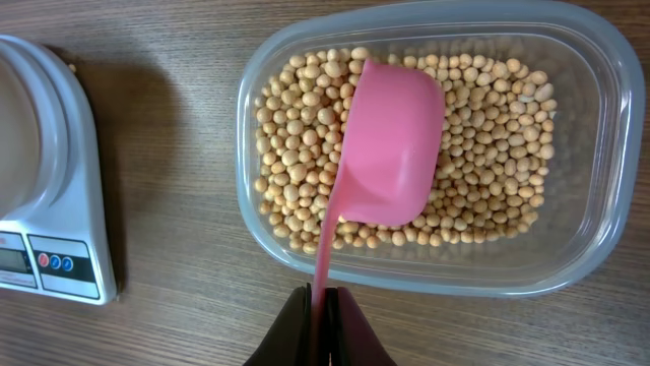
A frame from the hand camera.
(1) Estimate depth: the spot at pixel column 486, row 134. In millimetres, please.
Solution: 165 mm
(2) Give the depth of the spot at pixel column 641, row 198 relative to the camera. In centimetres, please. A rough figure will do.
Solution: 18 cm
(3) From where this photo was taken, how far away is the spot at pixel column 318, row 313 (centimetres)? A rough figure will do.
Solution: 8 cm
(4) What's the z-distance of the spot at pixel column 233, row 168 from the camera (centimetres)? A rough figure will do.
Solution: 24 cm
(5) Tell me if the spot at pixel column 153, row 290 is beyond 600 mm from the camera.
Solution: no
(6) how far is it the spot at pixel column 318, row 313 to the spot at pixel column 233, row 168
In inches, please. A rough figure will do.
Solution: 7 in
